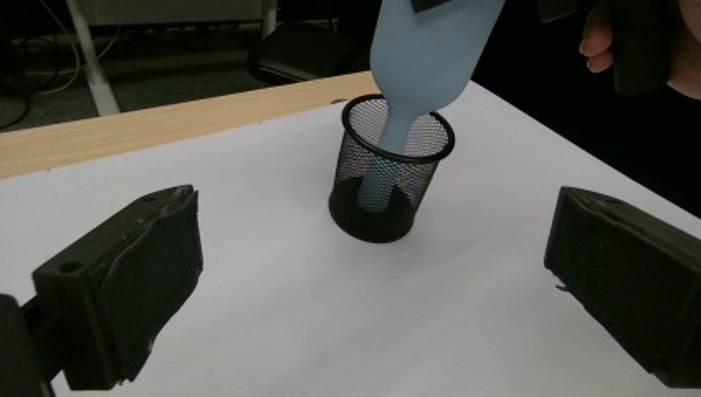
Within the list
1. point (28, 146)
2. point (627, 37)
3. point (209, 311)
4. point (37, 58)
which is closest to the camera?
point (627, 37)

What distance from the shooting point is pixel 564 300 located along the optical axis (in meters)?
0.315

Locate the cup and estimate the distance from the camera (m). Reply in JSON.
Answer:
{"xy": [389, 194], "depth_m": 0.280}

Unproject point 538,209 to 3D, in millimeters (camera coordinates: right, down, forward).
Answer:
(210, 12, 401)

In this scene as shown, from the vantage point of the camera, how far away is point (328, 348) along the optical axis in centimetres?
24.5

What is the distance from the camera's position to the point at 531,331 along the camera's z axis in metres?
0.286

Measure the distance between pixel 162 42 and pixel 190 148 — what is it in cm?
183.1

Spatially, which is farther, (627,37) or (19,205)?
(19,205)

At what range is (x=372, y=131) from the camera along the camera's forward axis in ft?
1.060

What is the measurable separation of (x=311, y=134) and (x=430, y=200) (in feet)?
0.507

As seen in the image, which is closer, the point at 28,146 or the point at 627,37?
the point at 627,37

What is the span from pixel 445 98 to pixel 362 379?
0.198 metres

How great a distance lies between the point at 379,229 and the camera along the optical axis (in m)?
0.310

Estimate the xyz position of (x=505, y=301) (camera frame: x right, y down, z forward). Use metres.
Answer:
(0.131, 0.087, 0.302)

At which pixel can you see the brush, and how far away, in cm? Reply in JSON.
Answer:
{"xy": [430, 42], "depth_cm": 22.2}

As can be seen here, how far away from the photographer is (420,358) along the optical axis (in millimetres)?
253

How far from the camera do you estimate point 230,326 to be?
242 millimetres

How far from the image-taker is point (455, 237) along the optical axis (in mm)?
344

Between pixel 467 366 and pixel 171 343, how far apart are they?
0.202 metres
